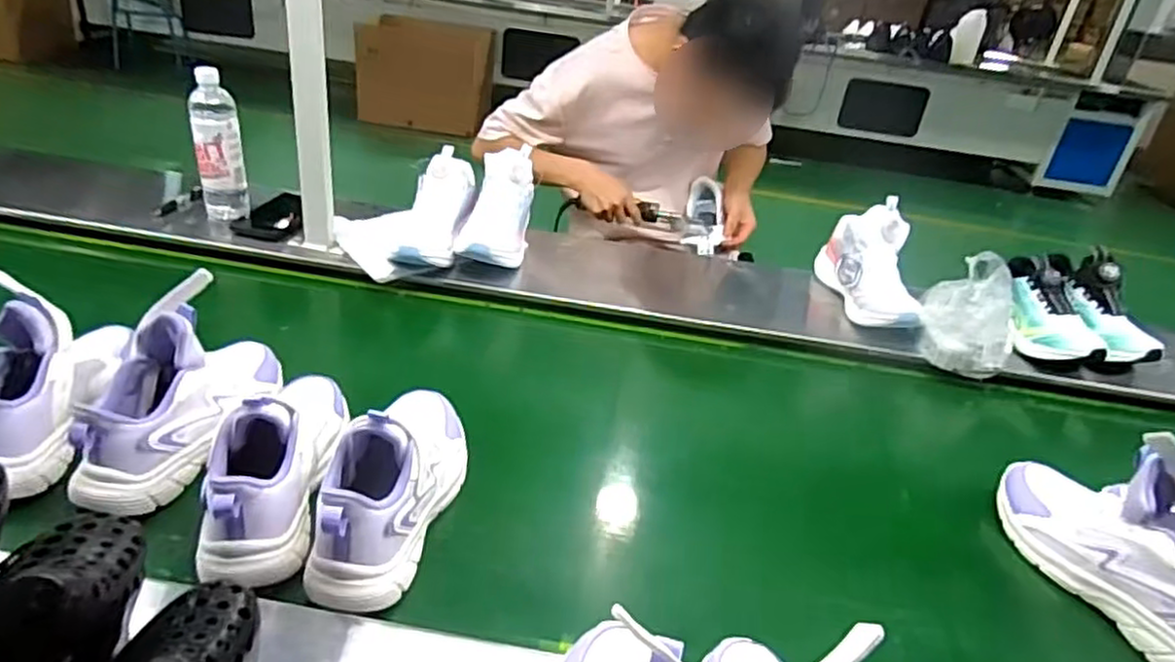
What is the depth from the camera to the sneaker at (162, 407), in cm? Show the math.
Edges: (242, 341), (84, 509)
True span across the view: about 22.1 cm
Span in the image = sqrt((242 - 84)^2 + (509 - 341)^2) = 231 px
Focal length: about 710 px
Depth = focal length * true span / span in the image = 710 * 22.1 / 231 = 67.9 cm
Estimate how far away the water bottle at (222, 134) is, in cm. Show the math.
Edges: (204, 65), (231, 222)
True span across the view: about 24.5 cm
Span in the image = sqrt((231 - 204)^2 + (222 - 65)^2) = 159 px
Depth = focal length * true span / span in the image = 710 * 24.5 / 159 = 109.4 cm
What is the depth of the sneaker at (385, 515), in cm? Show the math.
Edges: (437, 391), (327, 608)
True span across the view: about 21.8 cm
Span in the image = sqrt((437 - 327)^2 + (608 - 391)^2) = 243 px
Depth = focal length * true span / span in the image = 710 * 21.8 / 243 = 63.7 cm
